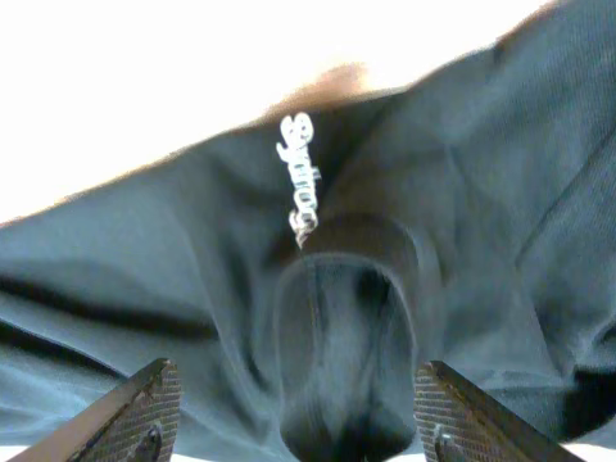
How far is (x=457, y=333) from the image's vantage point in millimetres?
172

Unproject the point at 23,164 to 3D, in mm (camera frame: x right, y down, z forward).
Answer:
(-122, -28, 173)

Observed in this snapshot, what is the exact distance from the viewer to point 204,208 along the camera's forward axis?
17.1 centimetres

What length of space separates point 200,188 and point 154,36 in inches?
2.31

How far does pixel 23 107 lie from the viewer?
16.4cm

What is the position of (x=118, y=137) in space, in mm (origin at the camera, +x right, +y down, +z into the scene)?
(-77, -38, 167)

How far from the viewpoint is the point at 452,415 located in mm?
77

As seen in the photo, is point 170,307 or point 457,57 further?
point 170,307

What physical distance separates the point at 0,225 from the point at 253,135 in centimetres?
12.5

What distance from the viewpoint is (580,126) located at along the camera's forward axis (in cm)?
15.3

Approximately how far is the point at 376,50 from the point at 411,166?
0.143 feet

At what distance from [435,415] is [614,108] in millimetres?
132

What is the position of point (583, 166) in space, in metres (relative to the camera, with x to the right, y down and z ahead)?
(0.103, -0.024, 0.157)

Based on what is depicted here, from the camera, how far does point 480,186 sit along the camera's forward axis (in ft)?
0.535

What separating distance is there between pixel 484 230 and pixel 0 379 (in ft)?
0.796

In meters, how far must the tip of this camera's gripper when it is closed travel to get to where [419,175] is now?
0.094

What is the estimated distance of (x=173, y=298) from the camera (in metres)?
0.188

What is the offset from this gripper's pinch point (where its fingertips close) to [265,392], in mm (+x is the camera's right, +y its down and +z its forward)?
(-17, 39, 94)

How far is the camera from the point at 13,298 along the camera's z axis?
0.629 ft

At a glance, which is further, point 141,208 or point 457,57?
point 141,208

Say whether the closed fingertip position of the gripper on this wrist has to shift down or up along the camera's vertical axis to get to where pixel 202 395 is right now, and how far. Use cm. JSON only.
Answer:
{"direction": "down", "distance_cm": 4.3}

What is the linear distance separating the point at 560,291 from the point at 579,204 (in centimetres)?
3.7

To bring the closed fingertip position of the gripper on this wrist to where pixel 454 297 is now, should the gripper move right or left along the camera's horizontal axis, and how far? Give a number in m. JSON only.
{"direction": "right", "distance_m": 0.062}

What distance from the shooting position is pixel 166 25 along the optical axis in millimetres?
150

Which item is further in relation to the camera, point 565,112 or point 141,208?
point 141,208
